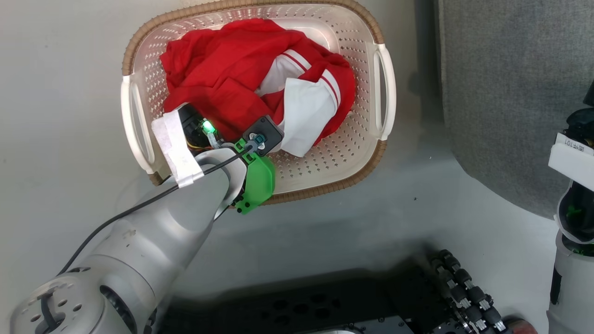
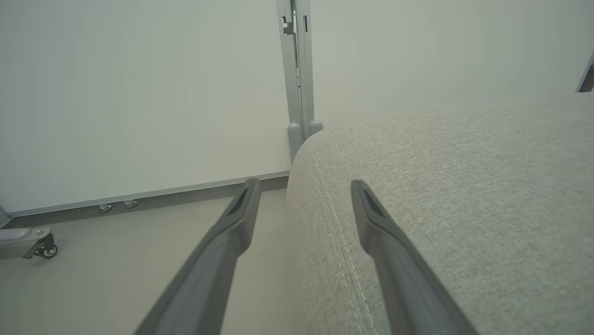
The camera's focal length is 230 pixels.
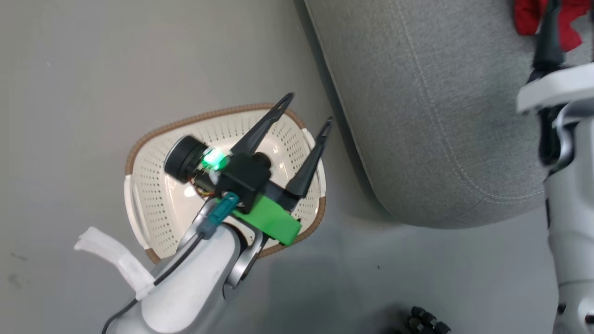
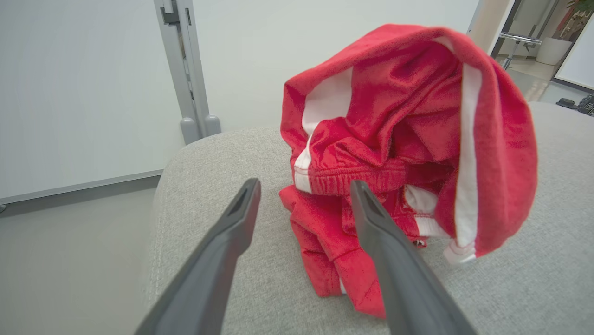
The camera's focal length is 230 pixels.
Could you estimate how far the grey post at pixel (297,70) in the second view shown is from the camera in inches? 23.8 inches
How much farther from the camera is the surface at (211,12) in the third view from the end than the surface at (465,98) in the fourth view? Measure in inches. 16.6 inches
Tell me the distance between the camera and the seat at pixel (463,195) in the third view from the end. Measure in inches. 6.2 inches
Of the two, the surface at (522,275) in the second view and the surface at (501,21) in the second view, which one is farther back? The surface at (501,21) in the second view
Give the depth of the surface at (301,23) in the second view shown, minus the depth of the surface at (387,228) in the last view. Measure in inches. 18.6 inches
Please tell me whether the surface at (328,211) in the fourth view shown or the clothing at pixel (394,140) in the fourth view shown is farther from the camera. The surface at (328,211) in the fourth view shown
